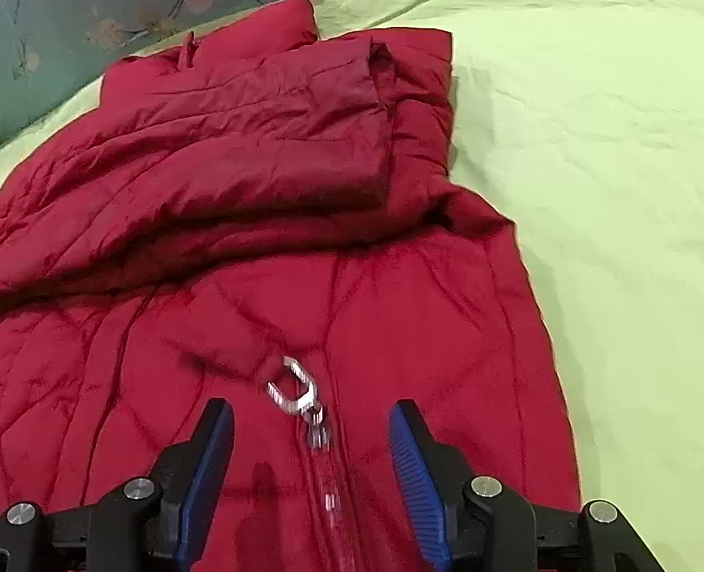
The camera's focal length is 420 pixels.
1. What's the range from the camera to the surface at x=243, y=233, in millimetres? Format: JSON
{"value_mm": 207}
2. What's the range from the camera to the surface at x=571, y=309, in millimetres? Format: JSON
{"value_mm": 175}
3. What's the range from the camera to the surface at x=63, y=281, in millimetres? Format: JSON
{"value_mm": 237}
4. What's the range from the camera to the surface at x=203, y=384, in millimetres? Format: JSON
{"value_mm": 181}
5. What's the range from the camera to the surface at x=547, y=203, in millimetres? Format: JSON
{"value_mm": 213}
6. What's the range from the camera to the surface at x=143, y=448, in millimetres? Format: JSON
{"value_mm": 168}
